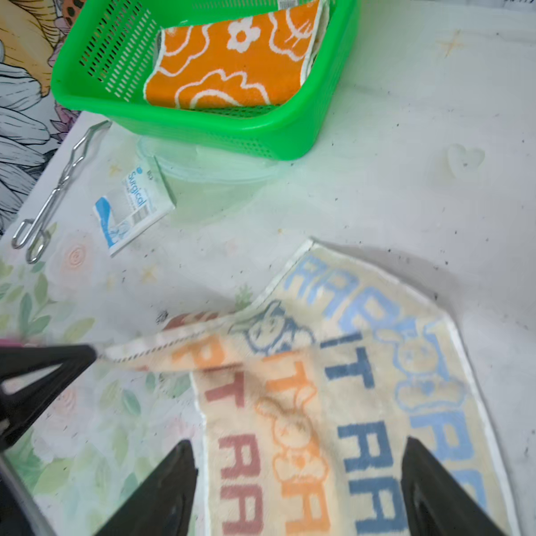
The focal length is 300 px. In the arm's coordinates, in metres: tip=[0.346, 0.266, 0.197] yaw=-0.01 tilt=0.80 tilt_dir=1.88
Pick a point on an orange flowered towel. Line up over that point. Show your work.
Orange flowered towel: at (236, 61)
Going straight down, the gripper lands at: (361, 404)
Gap right in the picture ≈ -0.131 m
Gap up in the picture ≈ 0.390 m
Picture right, in the arm's axes = (cos(yaw), sin(yaw)) = (cos(-0.01), sin(-0.01)) = (1.000, -0.010)
Picture up, in the arm's axes = (-sin(yaw), cos(yaw)) = (0.010, 1.000)
Move = gap right × picture right + gap up × picture up = -0.131 × (1.000, -0.010) + 0.390 × (0.010, 1.000) = (-0.127, 0.391) m
New position = tip + move = (0.346, 0.266) + (-0.127, 0.391) = (0.219, 0.657) m
Distance to move = √((-0.127)² + 0.391²) = 0.411 m
Already lined up (within 0.02 m)? 0.411 ≥ 0.02, so no
